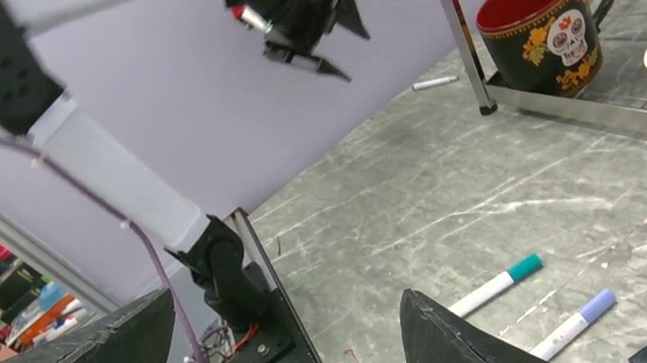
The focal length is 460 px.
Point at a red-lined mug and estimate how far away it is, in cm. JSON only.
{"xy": [537, 25], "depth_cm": 46.0}
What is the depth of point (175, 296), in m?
0.764
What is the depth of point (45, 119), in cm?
40.9
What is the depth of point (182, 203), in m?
0.504
